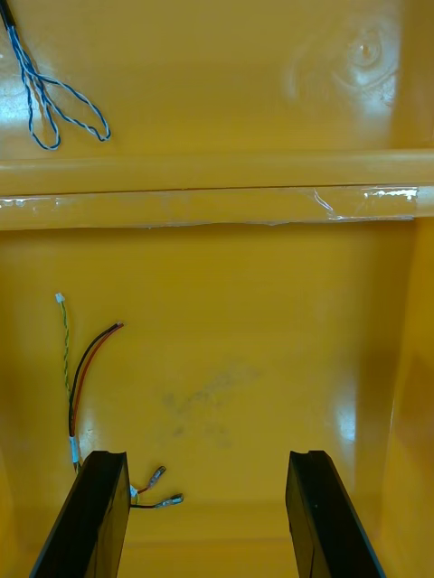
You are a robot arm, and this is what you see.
Tell me the distance between the camera and the spot at [117, 109].
a) 0.535 meters b) 0.208 meters c) 0.334 meters
Answer:
b)
Tell me the distance between the camera and the spot at [232, 313].
a) 0.244 meters b) 0.360 meters
Answer:
a)
Tell me the distance between the camera and the spot at [28, 413].
a) 0.097 meters b) 0.159 meters c) 0.263 meters d) 0.059 meters
Answer:
c)
Tell me the distance between the camera and the spot at [63, 53].
a) 0.304 meters b) 0.465 meters c) 0.131 meters d) 0.199 meters
Answer:
d)
Tell me the distance between the camera and the spot at [143, 328].
a) 0.246 meters b) 0.499 meters c) 1.014 meters d) 2.061 meters
Answer:
a)
Tell me the distance between the camera and the spot at [290, 62].
a) 0.051 meters b) 0.204 meters c) 0.102 meters
Answer:
b)
what's the real distance the spot at [66, 293] to the spot at [63, 53]
a) 0.069 meters b) 0.142 meters
Answer:
b)
